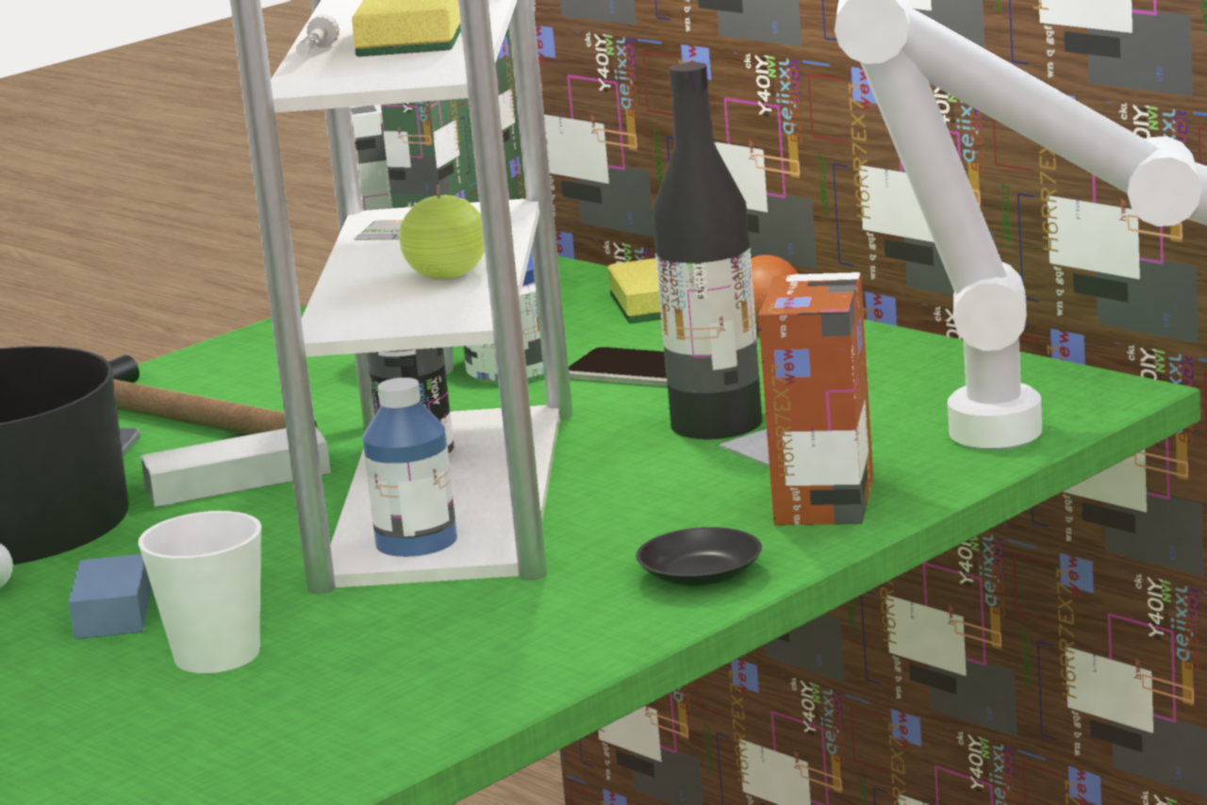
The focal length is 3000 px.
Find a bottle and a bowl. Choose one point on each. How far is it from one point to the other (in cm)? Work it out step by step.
Bottle: pixel (408, 474), depth ≈ 220.4 cm
Bowl: pixel (699, 555), depth ≈ 219.4 cm
Gap in the image plane ≈ 22.1 cm
Depth gap = 220.4 - 219.4 = 1.0 cm
Distance = √(gap in the image plane² + depth gap²) = √(22.1² + 1.0²) = 22.1 cm
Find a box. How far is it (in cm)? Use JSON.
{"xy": [109, 597], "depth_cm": 215.0}
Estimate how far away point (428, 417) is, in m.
2.214
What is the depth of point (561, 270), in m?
2.921
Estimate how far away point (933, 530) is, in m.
2.229
